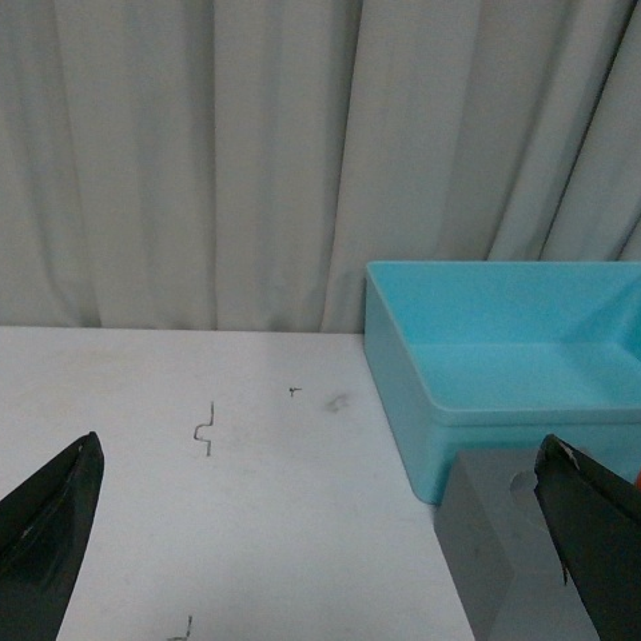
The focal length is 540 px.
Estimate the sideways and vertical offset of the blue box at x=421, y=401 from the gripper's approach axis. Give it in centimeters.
Right 10.8 cm, down 16.9 cm.

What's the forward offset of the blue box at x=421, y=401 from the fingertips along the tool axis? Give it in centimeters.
Approx. 23.0 cm.

